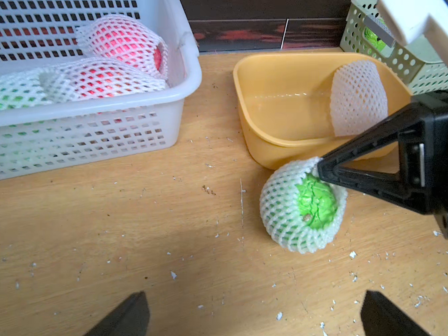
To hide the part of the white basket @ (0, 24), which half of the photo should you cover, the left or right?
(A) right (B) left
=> (B) left
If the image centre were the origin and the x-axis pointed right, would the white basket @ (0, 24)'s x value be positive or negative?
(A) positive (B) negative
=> (B) negative
